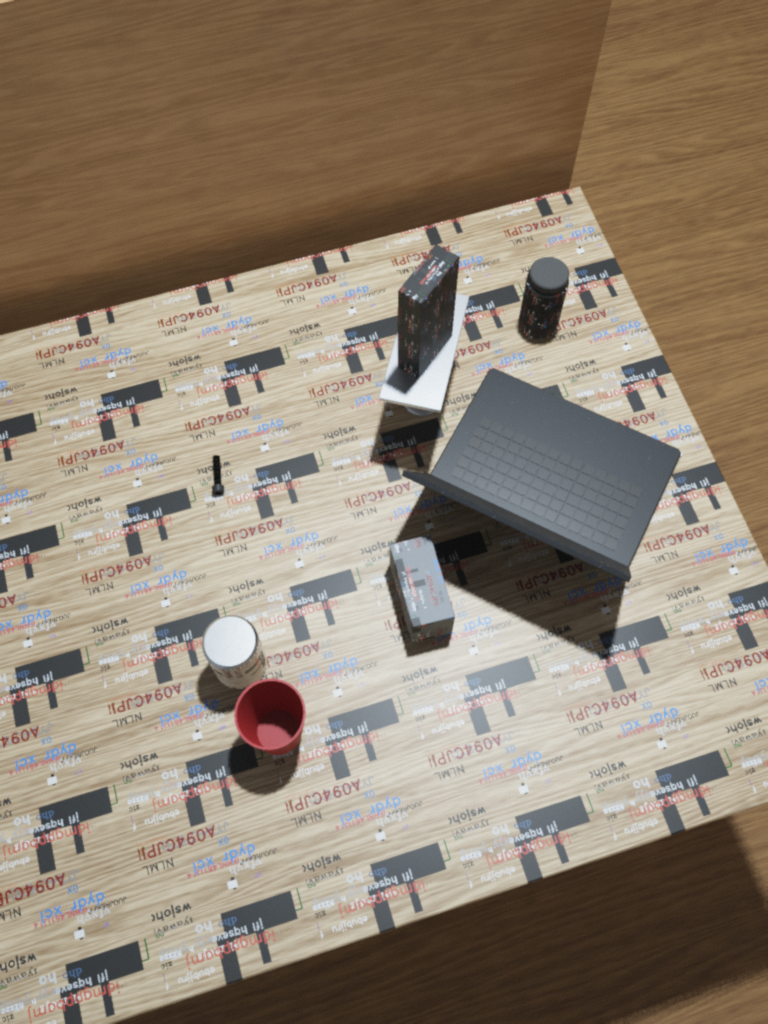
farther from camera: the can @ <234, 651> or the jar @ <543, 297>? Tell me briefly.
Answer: Comparing the can @ <234, 651> with the jar @ <543, 297>, the object at greater depth is the jar.
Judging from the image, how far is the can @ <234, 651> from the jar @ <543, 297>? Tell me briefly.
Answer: The segment joining the can @ <234, 651> and the jar @ <543, 297> has a length of 69 centimetres.
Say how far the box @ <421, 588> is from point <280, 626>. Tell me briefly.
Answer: Between the box @ <421, 588> and point <280, 626>, the distance is 21 centimetres.
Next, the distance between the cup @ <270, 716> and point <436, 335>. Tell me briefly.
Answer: Taking depth into account, the cup @ <270, 716> and point <436, 335> are 57 centimetres apart.
